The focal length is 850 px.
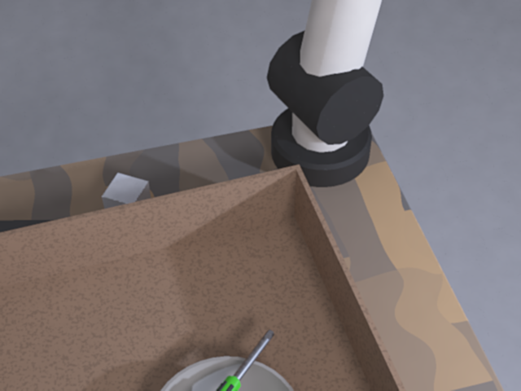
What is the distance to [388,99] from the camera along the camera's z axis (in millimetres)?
2151

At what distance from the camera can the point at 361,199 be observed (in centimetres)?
91.7

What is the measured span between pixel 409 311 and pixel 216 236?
0.684 feet

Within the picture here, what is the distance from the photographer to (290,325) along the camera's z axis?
31.75 inches

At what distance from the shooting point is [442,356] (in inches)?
30.96

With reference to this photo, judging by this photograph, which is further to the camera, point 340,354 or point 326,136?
point 326,136

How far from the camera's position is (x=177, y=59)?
2.262 meters

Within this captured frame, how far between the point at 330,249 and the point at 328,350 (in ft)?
0.306

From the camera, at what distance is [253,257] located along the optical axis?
862 millimetres

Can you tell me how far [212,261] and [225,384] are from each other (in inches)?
6.77

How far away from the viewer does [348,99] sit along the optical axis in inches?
33.46

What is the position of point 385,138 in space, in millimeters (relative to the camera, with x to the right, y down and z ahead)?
(301, -138, 2058)

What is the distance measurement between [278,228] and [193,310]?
0.132 metres

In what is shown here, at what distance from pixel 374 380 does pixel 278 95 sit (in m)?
0.322

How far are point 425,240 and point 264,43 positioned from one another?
59.36 inches

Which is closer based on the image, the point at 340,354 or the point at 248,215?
the point at 340,354

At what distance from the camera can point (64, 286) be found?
2.751 feet

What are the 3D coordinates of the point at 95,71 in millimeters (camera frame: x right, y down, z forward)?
(-431, -324, 2233)

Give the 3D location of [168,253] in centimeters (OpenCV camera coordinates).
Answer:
(-9.3, 5.9, 86.5)

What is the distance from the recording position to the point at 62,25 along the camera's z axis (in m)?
2.365
